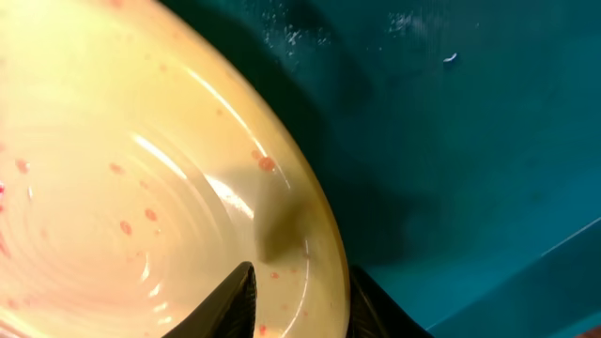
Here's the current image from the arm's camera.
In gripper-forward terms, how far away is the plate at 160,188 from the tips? 1.0 cm
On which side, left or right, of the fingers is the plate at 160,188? left
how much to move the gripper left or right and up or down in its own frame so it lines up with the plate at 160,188 4.2 cm to the left; 2.7 cm up
